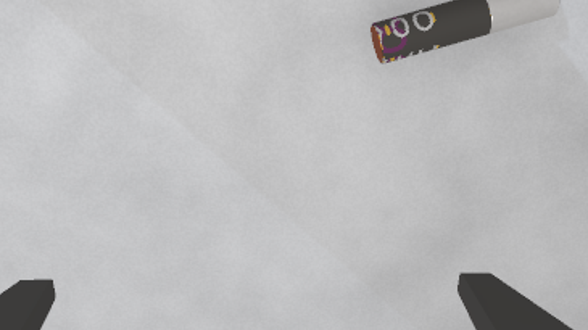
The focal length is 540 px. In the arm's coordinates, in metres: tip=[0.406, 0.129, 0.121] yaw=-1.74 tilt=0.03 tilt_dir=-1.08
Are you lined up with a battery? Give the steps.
Battery: at (464, 18)
Where the gripper would land: (254, 167)
Error right in the image: about 0.050 m
Error up in the image: about 0.043 m
Image right, in the arm's axes = (cos(yaw), sin(yaw)) = (cos(-1.74), sin(-1.74)) = (-0.168, -0.986)
Image up, in the arm's axes = (-sin(yaw), cos(yaw)) = (0.986, -0.168)
Move = error right * image right + error up * image up = 0.050 * (-0.168, -0.986) + 0.043 * (0.986, -0.168) = (0.034, -0.057) m
Target = tip + move = (0.406, 0.129) + (0.034, -0.057) = (0.440, 0.072) m
Distance to move = sqrt(0.034^2 + (-0.057)^2) = 0.066 m
Lined up (within 0.02 m)? 0.066 >= 0.02, so no
